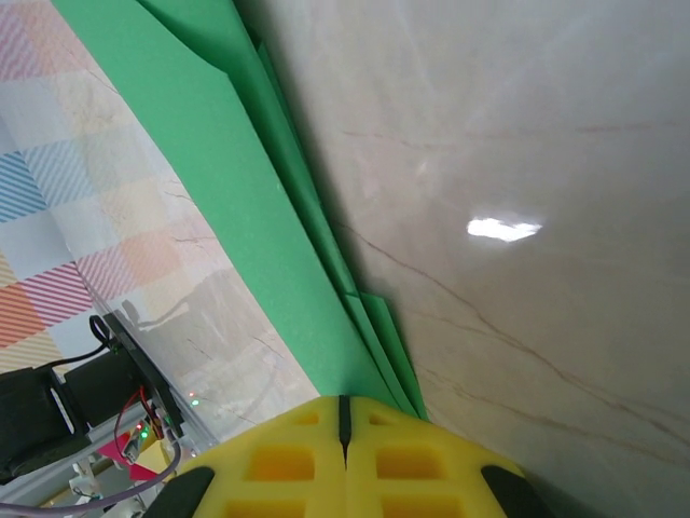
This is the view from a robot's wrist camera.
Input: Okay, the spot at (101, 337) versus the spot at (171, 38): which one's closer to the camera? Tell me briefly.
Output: The spot at (171, 38), by the look of it.
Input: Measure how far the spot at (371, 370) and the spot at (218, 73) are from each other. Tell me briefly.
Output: Somewhere around 62mm.
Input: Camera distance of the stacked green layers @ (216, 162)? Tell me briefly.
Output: 92mm.
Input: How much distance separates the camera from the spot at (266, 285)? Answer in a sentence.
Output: It's 99mm away.
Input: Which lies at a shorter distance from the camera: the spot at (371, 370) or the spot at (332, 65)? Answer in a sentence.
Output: It looks like the spot at (332, 65) is nearer.
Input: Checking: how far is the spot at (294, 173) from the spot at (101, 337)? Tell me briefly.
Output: Estimated: 522mm.
